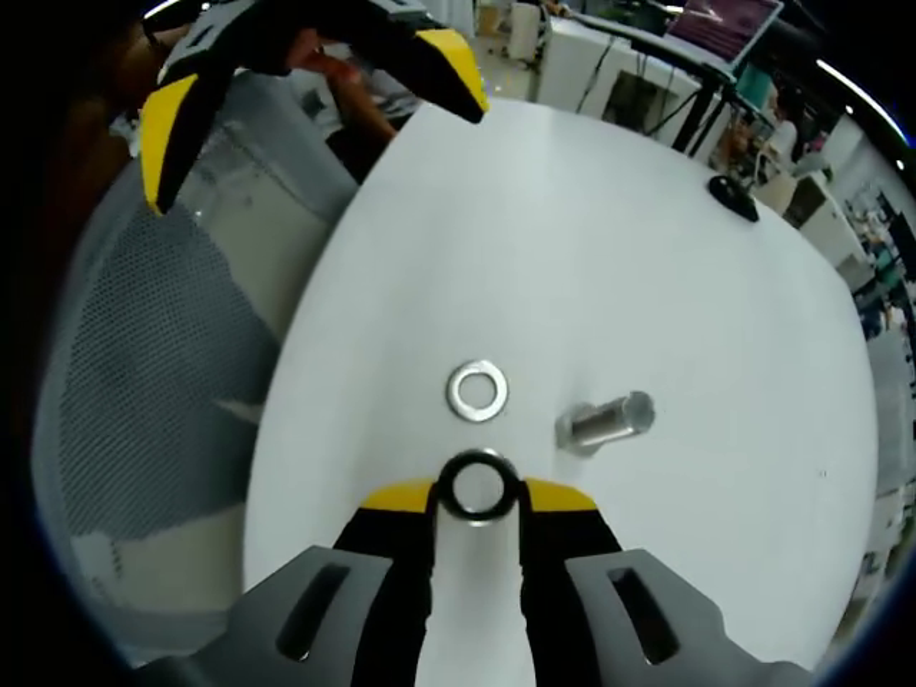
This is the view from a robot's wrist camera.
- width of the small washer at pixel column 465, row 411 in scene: 3.6 centimeters
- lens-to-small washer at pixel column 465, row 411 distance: 16.9 centimeters
